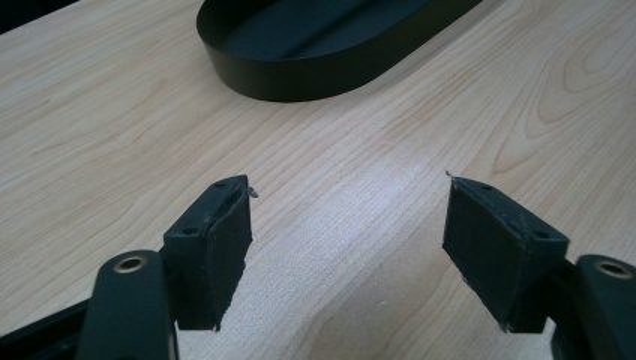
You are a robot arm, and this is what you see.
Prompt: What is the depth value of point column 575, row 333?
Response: 2.4 inches

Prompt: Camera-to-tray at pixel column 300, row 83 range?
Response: 7.7 inches

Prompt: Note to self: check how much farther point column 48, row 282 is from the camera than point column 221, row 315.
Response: 3.0 inches

